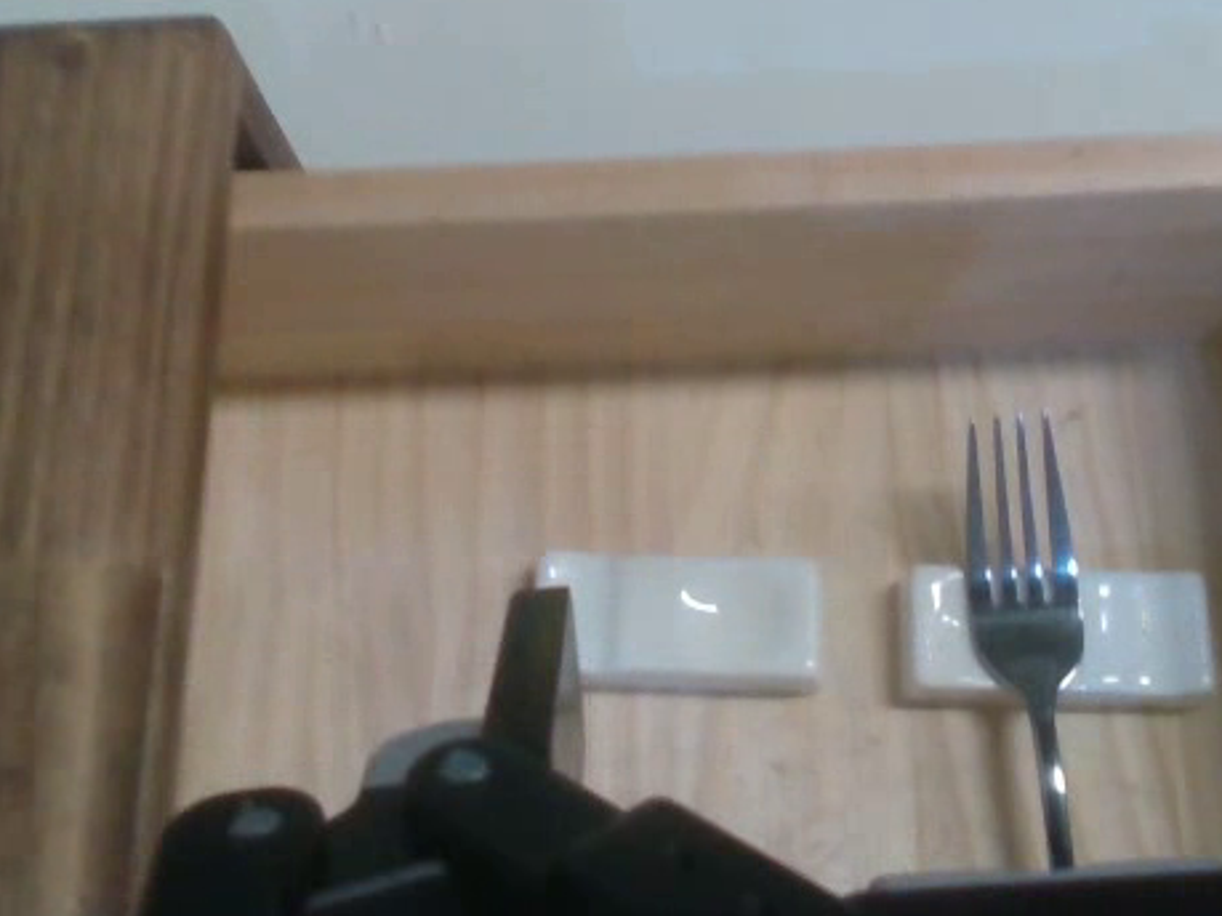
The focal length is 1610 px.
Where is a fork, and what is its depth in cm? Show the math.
Location: (1023, 608)
Endpoints: (974, 648), (1083, 637)
Span in the image = √((1083 - 974)² + (648 - 637)²) = 110 px
Actual span ≈ 2.6 cm
Distance = focal length × actual span / span in the image = 1610 × 2.6 / 110 = 38.1 cm
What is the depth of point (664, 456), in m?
0.44
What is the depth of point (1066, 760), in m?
0.40
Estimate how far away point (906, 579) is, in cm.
41.1
